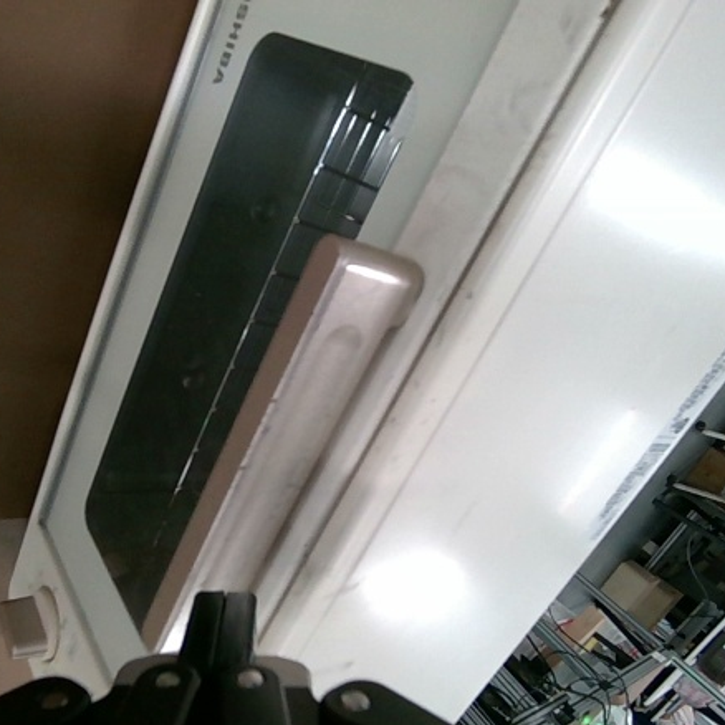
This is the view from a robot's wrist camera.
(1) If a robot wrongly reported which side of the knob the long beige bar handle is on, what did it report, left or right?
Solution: Left.
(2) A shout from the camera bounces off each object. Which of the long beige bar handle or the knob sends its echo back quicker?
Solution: The long beige bar handle.
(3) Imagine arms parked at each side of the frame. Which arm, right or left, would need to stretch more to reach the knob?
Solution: Right.
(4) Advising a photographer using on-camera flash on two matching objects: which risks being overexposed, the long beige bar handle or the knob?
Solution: The long beige bar handle.
